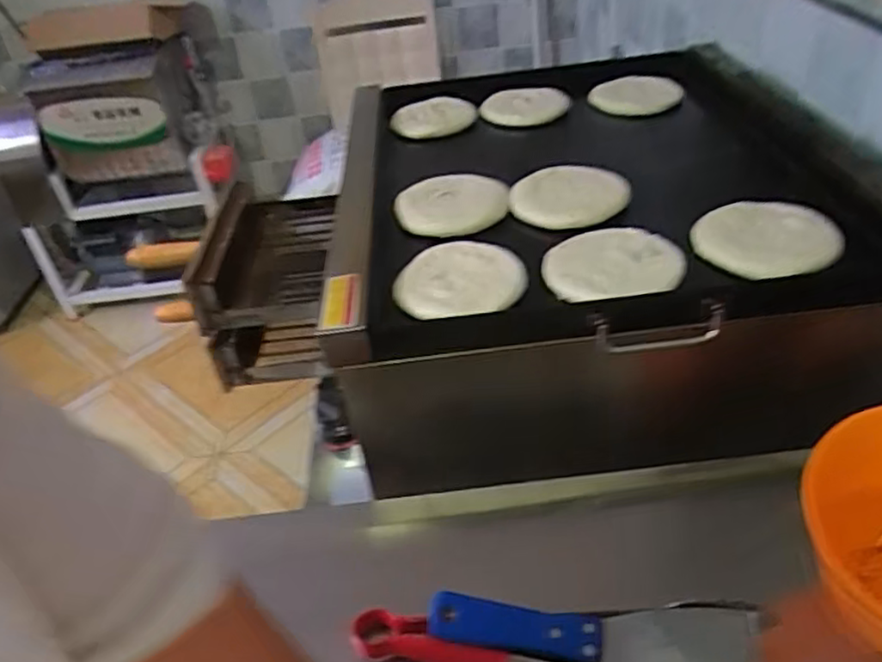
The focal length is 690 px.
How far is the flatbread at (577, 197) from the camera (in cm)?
78.4
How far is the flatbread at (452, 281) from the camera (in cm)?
68.1
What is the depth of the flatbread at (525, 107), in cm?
104.5
